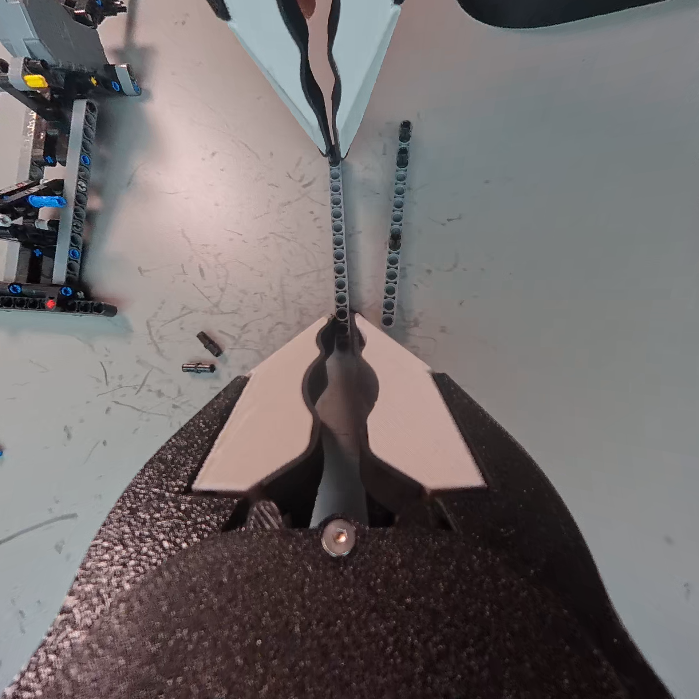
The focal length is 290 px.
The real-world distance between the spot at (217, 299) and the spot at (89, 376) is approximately 8.3 centimeters.
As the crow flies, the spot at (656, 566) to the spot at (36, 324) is 33.2 centimeters.
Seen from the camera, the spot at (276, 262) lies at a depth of 16.5 centimeters.
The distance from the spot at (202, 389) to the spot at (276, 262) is 8.0 centimeters.
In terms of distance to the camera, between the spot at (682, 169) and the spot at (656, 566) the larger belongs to the spot at (682, 169).
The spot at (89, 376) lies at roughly 16.4 centimeters from the camera.
